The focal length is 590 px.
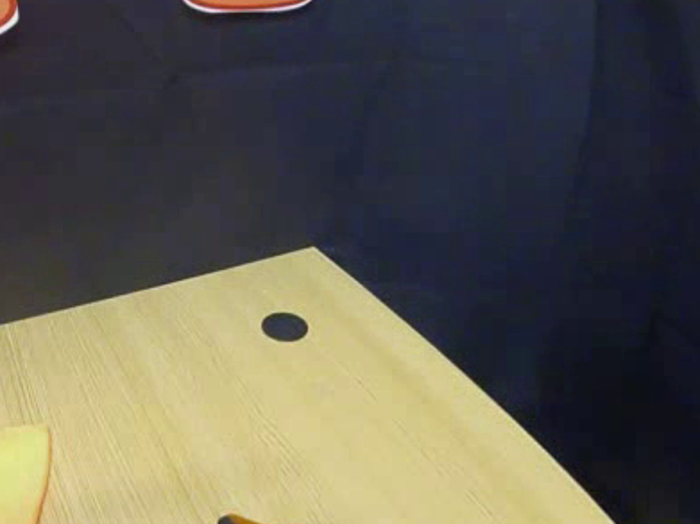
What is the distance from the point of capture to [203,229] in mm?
659

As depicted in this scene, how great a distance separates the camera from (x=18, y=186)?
482 millimetres

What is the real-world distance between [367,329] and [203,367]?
197mm

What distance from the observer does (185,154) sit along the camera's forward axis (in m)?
0.579

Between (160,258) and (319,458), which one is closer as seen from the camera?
(319,458)

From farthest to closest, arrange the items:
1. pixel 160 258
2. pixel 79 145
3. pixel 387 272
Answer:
pixel 387 272 → pixel 160 258 → pixel 79 145

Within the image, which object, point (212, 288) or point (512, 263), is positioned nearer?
point (212, 288)

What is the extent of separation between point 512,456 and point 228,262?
1.425 feet

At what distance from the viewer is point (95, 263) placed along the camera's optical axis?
59.3 centimetres

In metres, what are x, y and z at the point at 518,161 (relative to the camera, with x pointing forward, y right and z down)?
(0.951, 0.307, -0.184)

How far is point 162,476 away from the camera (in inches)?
16.80

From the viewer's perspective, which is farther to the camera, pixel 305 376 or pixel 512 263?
pixel 512 263

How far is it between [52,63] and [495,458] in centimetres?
56.5

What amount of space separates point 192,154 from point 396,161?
0.980 ft

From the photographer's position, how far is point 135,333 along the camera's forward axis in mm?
590

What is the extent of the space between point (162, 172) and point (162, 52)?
0.485ft

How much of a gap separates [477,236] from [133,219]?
0.617 metres

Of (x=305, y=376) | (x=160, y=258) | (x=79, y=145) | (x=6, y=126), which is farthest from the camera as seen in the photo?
(x=160, y=258)

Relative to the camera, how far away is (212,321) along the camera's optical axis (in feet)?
2.073

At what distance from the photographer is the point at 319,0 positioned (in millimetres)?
560

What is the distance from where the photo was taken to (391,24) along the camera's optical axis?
0.633m

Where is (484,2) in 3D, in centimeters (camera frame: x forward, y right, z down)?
(70.1, 22.9, -37.5)

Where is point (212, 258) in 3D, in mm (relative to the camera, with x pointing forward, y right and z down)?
(695, -170, -5)
